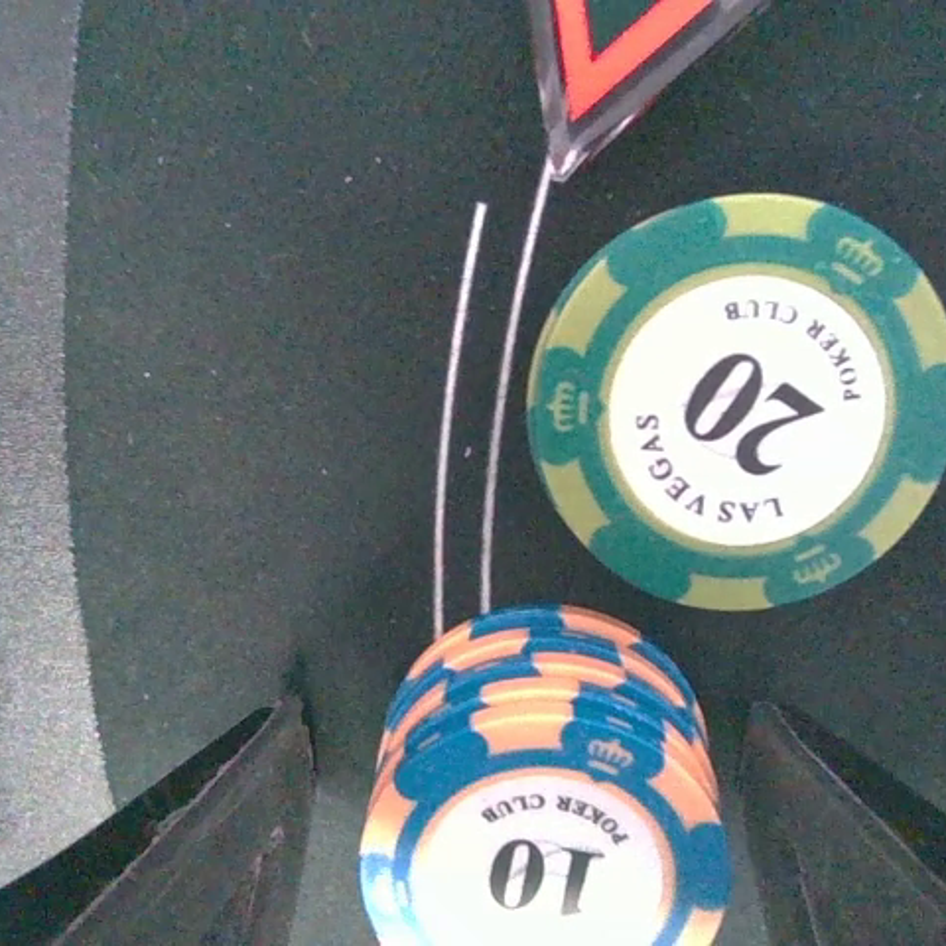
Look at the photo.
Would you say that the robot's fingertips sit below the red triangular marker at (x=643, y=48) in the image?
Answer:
yes
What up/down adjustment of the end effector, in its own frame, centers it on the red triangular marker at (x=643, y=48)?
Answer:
76 mm up
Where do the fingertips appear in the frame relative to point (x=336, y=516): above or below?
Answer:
below
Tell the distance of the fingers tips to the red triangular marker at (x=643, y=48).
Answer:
77 mm
